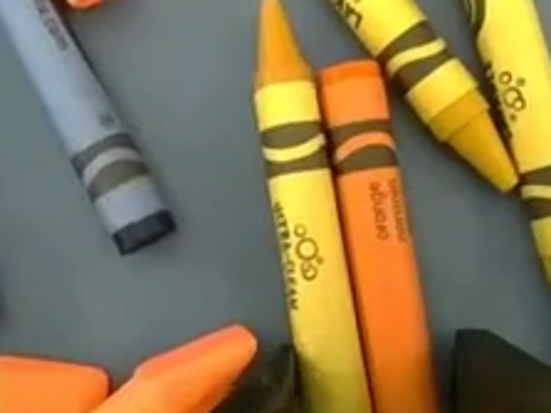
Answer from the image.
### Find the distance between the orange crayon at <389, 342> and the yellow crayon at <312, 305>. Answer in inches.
0.4

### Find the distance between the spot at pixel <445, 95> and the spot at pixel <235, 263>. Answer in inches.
1.4

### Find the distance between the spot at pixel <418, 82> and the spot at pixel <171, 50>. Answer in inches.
1.3

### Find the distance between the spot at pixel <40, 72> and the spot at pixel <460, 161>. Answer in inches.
2.3

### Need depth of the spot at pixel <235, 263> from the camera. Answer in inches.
4.3

